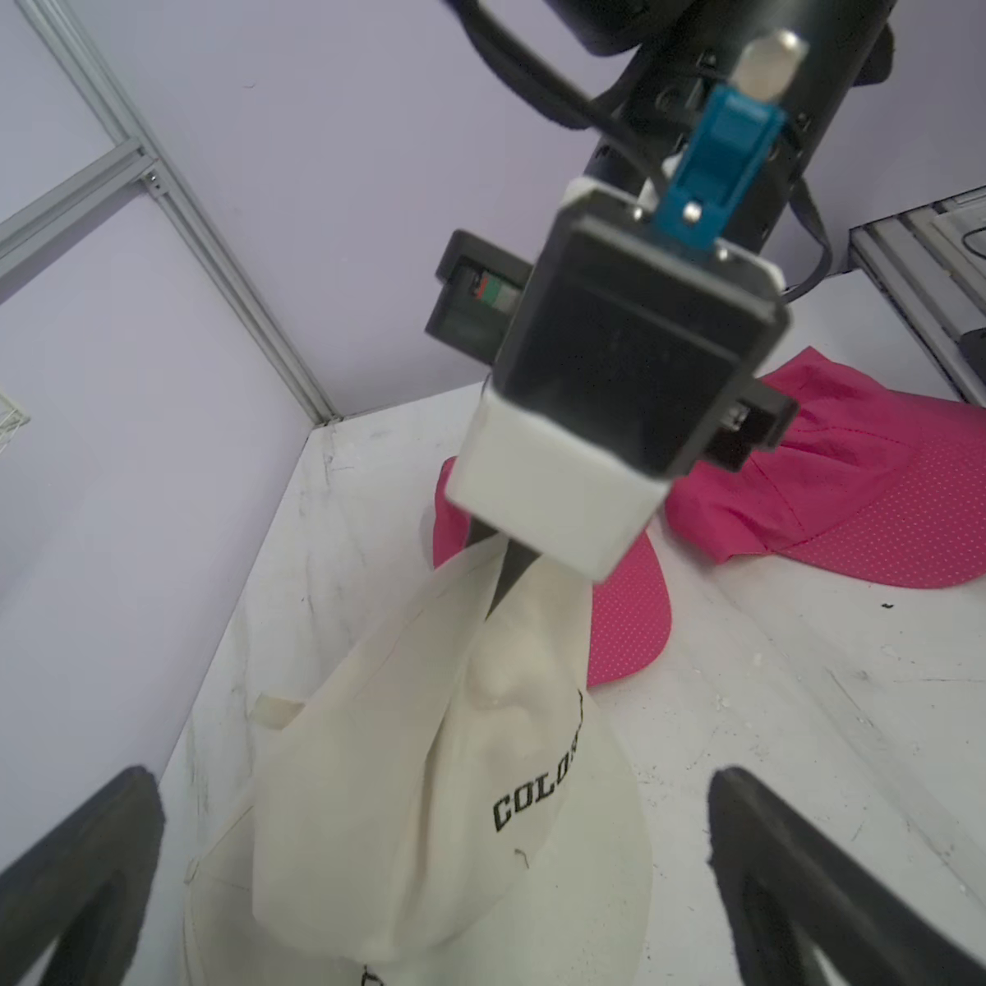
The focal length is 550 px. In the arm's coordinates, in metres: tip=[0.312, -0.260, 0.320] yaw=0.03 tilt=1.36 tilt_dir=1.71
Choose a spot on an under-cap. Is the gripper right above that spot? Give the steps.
Under-cap: at (218, 904)
Spot straight below the gripper: below the image
Gap right in the image: about -0.229 m
Gap up in the image: about 0.054 m
Image right, in the arm's axes = (cos(yaw), sin(yaw)) = (cos(0.03), sin(0.03)) = (1.000, 0.030)
Image up, in the arm's axes = (-sin(yaw), cos(yaw)) = (-0.030, 1.000)
Move = gap right * image right + gap up * image up = -0.229 * (1.000, 0.030) + 0.054 * (-0.030, 1.000) = (-0.231, 0.047) m
Goal = tip + move = (0.312, -0.260) + (-0.231, 0.047) = (0.081, -0.213) m
Length of the move = sqrt((-0.231)^2 + 0.047^2) = 0.236 m
Lined up (within 0.02 m)? 0.236 >= 0.02, so no
